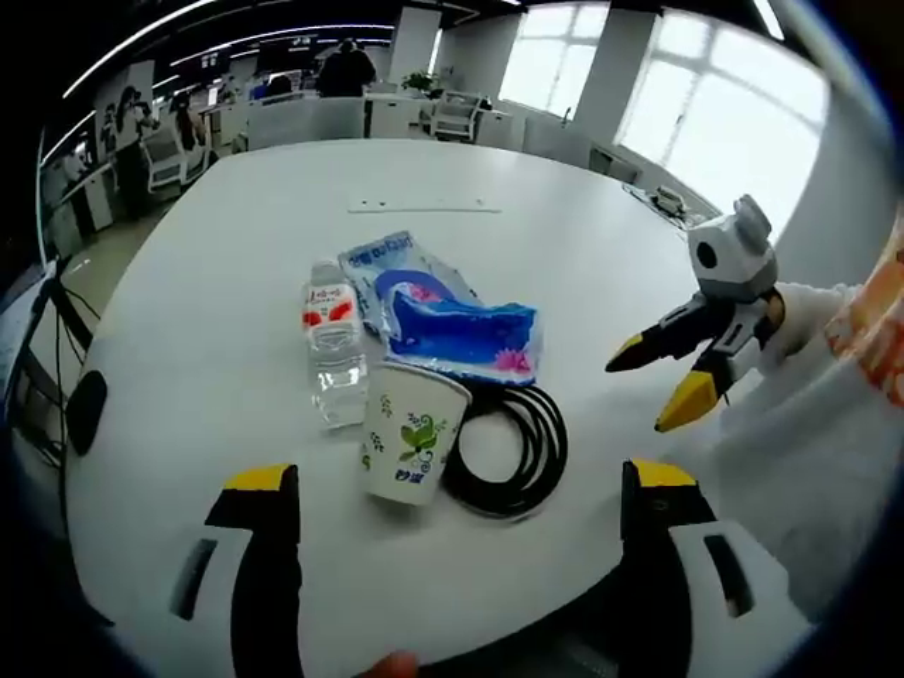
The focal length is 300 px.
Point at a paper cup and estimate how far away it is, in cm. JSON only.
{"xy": [415, 406], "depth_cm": 17.2}
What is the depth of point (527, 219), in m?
0.559
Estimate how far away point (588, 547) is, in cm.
18.7
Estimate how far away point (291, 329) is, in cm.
27.1
